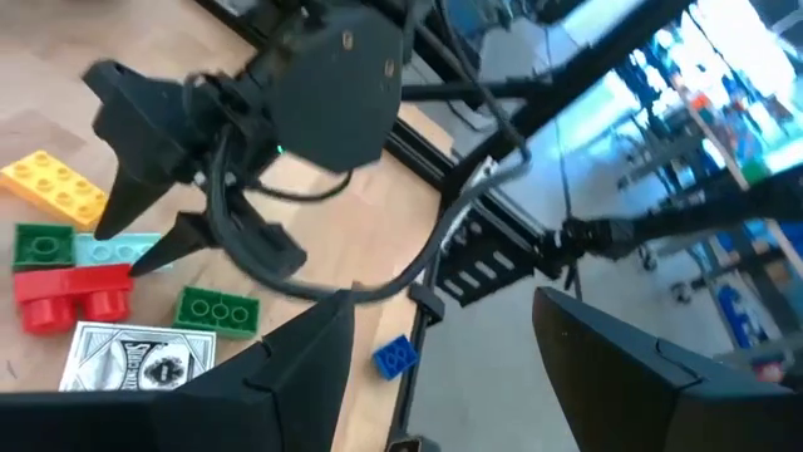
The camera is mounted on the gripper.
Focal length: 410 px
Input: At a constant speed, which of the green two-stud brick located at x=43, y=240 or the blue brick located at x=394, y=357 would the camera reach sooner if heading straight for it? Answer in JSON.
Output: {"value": "the green two-stud brick"}
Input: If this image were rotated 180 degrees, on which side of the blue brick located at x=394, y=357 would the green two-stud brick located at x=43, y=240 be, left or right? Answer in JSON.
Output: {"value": "right"}
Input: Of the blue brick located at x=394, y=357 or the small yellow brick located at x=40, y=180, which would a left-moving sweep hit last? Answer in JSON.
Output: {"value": "the small yellow brick"}
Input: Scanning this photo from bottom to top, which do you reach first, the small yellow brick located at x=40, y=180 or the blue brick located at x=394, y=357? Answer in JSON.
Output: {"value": "the blue brick"}
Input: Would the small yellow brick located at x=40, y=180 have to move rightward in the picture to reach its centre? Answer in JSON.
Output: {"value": "yes"}
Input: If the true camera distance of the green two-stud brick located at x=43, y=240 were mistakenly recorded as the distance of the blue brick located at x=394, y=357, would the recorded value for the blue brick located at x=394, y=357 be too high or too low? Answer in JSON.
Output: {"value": "too low"}
